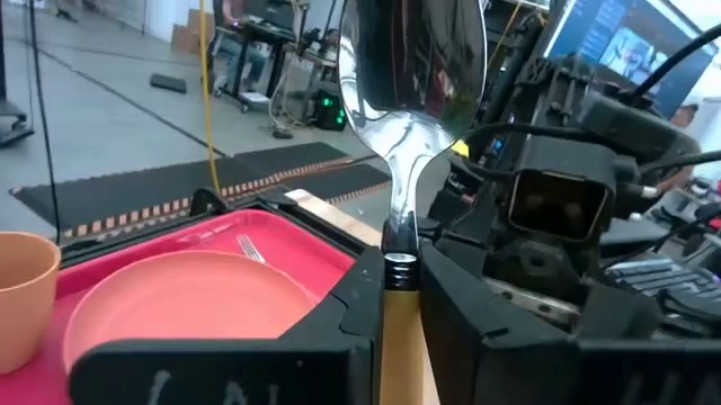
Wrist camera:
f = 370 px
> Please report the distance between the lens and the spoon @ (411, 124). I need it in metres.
0.12 m
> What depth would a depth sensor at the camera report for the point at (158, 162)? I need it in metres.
2.46 m
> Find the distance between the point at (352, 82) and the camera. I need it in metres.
0.12 m
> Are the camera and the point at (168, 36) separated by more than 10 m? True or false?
false
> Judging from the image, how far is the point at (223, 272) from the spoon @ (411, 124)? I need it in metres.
0.42 m
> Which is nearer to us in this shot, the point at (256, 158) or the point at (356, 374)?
the point at (356, 374)
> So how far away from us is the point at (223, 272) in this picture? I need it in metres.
0.47 m
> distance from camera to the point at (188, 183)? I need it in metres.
2.31 m
